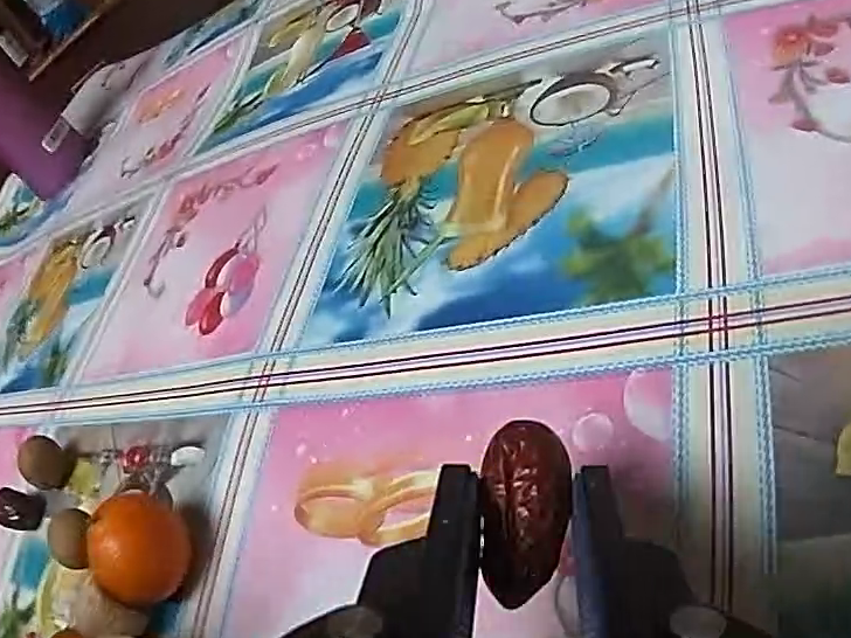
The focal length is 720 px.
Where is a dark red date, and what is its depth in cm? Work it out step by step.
Position in the image: (524, 513)
Endpoints: (525, 419), (529, 600)
Apparent size = √((529 − 525)² + (600 − 419)²) = 181 px
Real size ≈ 3.2 cm
Depth = focal length × real size ÷ apparent size = 720 × 3.2 ÷ 181 = 12.7 cm
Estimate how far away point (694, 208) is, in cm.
19.7
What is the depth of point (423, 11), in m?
0.35
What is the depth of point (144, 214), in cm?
35.8
